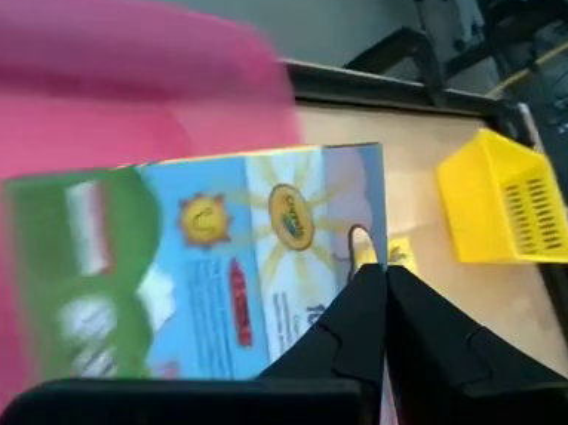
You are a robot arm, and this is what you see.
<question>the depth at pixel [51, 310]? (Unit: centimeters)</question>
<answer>~15.5 centimeters</answer>
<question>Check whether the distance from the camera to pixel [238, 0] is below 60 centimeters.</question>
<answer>No</answer>
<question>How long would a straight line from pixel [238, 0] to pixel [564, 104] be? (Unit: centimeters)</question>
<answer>~184.3 centimeters</answer>
